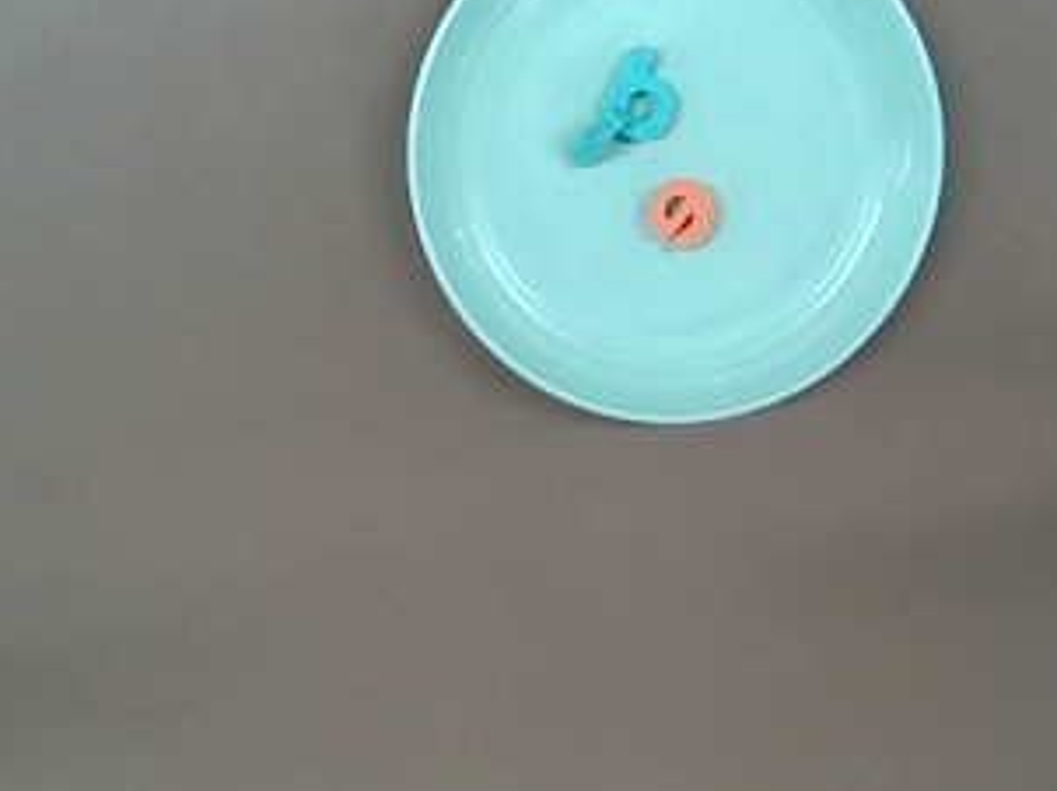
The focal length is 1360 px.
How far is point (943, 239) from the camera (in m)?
0.530
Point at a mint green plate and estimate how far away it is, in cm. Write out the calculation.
Position in the image: (792, 54)
Opposite edges: (411, 152), (943, 152)
Size in the image = 943 - 411 = 532 px
Physical size ≈ 19.7 cm
Distance from the camera = focal length × physical size / size in the image = 1360 × 19.7 / 532 = 50.4 cm
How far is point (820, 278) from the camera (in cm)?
53.0
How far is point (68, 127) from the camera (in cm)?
52.5
